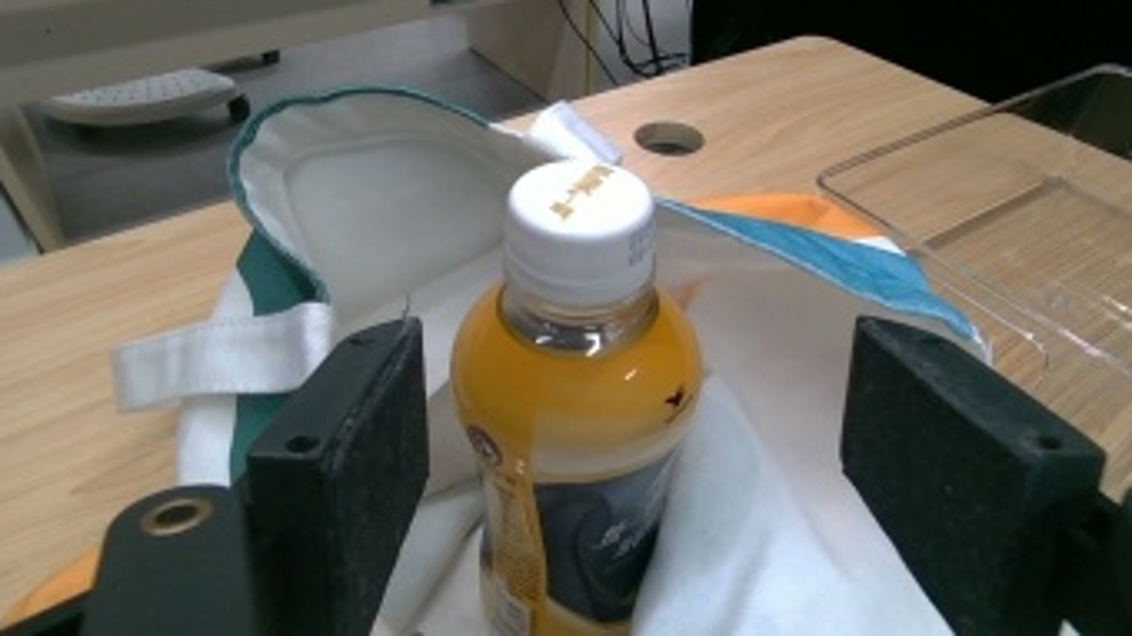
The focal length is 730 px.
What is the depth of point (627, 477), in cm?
16.2
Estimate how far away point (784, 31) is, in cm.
151.1
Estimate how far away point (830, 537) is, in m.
0.232
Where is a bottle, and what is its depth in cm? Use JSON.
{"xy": [574, 361], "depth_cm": 15.0}
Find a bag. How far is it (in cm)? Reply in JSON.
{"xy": [790, 634], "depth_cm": 20.8}
